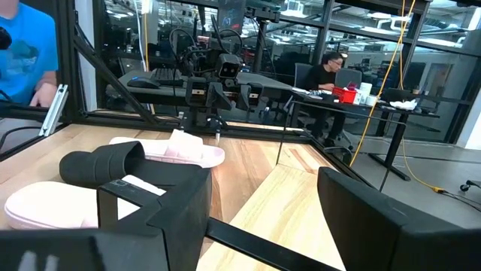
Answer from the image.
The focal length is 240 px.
**Cropping steadily from the right border, which object starts losing pixels first: the pink slide at pixel (183, 150) or the black slide at pixel (92, 168)?**
the pink slide

**To come at the pink slide at pixel (183, 150) from its side facing away from the gripper, should you approach it from its right or left, in the camera's view?**
left

**If the robot shifts sideways to the camera's left, does it go toward or away from the black slide at pixel (92, 168)?**
toward

